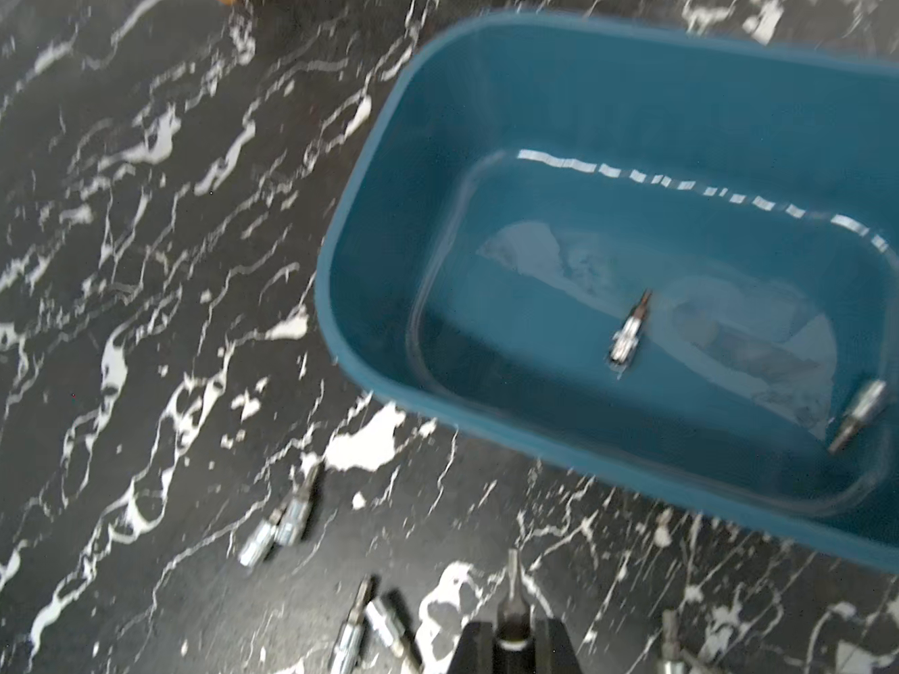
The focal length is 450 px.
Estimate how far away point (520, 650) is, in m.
0.084
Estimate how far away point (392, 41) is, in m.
0.286
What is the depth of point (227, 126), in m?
0.281
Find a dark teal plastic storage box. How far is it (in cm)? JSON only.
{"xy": [846, 217], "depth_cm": 21.2}
